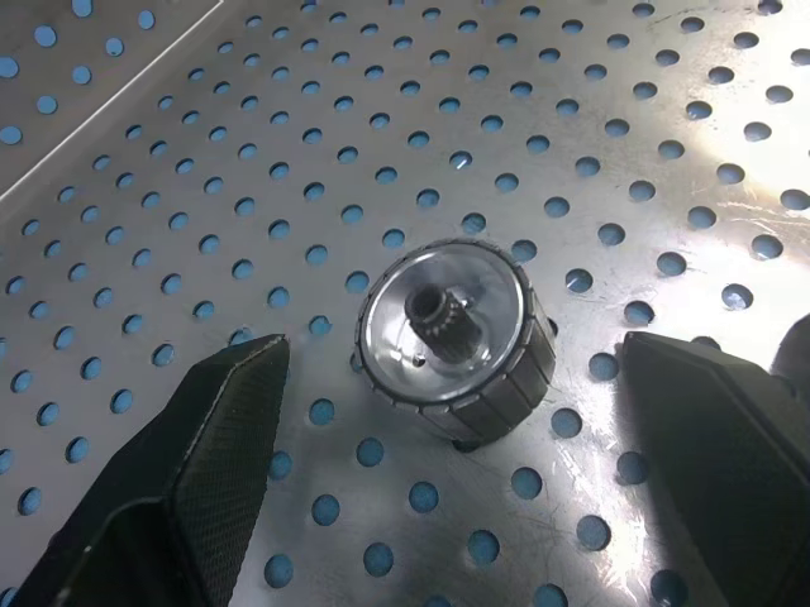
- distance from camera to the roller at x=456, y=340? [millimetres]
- The distance from the camera to the roller at x=456, y=340 is 84 millimetres.
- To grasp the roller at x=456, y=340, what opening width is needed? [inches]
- The true width of the roller at x=456, y=340 is 1.3 inches.
